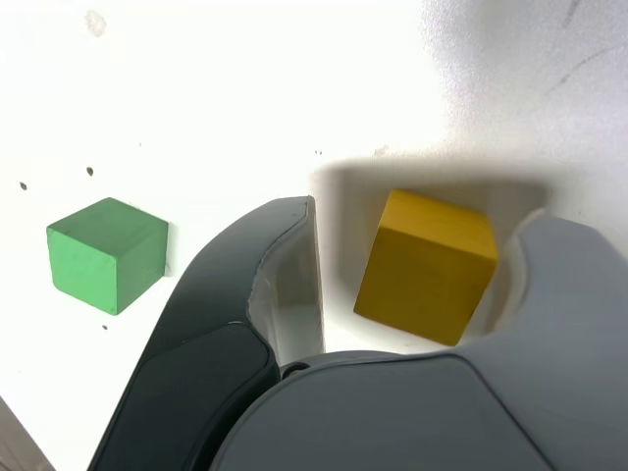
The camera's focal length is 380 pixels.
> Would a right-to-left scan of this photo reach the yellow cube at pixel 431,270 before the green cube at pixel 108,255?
Yes
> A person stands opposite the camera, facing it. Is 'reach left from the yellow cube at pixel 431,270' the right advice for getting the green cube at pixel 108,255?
No
